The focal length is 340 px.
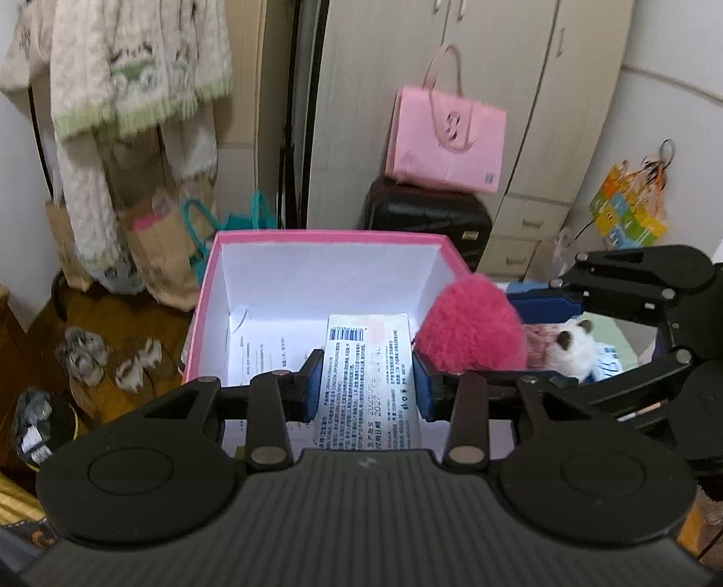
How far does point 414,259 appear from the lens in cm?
30.6

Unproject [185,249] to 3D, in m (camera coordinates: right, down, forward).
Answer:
(-0.503, -0.082, 0.844)

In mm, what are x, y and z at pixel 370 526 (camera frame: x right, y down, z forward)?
(1, 38, 42)

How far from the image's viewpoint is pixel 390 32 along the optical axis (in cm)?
71.4

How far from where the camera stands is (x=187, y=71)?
2.101 feet

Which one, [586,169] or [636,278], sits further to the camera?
[586,169]

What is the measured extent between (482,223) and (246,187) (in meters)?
0.782

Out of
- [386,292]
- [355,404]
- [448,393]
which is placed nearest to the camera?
[448,393]

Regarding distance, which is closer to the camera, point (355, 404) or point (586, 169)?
point (355, 404)

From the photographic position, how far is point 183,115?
2.253 feet

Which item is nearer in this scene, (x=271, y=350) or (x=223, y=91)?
(x=271, y=350)

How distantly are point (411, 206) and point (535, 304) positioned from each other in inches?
29.10

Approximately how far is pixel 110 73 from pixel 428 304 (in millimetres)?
691

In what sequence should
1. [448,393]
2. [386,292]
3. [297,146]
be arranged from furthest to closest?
[297,146]
[386,292]
[448,393]

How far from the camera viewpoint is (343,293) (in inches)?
12.47

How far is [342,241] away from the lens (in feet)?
0.921

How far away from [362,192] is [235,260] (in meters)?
0.809

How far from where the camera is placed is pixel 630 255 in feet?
0.468

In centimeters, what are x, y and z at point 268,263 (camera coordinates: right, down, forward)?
(-8.3, -1.3, 28.0)

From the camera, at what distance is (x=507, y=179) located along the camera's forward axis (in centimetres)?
104.5

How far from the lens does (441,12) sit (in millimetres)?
679

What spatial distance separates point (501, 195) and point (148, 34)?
1.142m

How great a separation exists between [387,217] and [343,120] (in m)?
0.309
